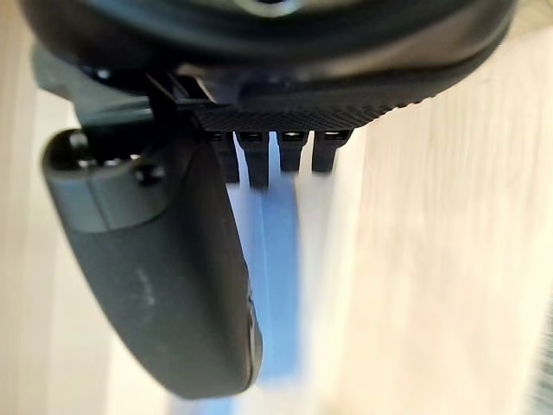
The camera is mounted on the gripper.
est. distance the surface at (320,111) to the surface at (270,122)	1.5 centimetres
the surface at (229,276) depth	7.2 centimetres
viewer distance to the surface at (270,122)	7.6 centimetres
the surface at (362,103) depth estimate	6.5 centimetres
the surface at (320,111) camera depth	6.9 centimetres
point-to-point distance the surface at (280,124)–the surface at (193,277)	5.0 centimetres
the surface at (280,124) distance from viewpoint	7.8 centimetres
